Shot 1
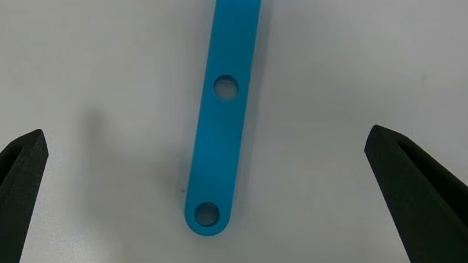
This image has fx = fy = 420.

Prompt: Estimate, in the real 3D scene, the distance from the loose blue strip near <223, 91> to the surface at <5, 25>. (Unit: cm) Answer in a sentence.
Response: The distance of the loose blue strip near <223, 91> from the surface at <5, 25> is about 9.5 cm.

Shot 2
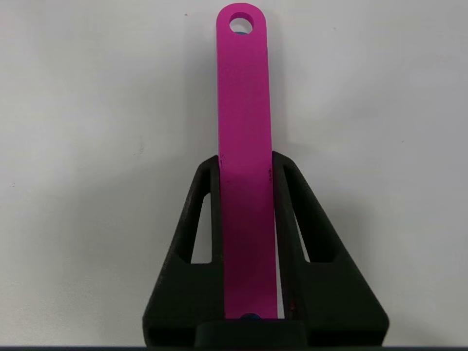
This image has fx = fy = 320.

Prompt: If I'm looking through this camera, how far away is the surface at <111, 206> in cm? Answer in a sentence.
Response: The surface at <111, 206> sits 12.5 cm from the camera.

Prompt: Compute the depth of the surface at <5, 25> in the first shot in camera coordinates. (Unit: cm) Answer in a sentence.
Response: The surface at <5, 25> in the first shot sits 16.5 cm from the camera.

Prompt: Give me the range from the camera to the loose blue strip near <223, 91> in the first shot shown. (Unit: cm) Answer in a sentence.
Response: The range from the camera to the loose blue strip near <223, 91> in the first shot shown is 17.0 cm.

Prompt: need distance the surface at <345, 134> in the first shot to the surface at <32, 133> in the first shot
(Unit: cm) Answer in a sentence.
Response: The distance separating the surface at <345, 134> in the first shot and the surface at <32, 133> in the first shot is roughly 12.3 cm.

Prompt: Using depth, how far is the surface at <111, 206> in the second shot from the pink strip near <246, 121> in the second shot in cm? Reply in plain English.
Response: Straight-line distance, the surface at <111, 206> in the second shot to the pink strip near <246, 121> in the second shot: 6.3 cm.

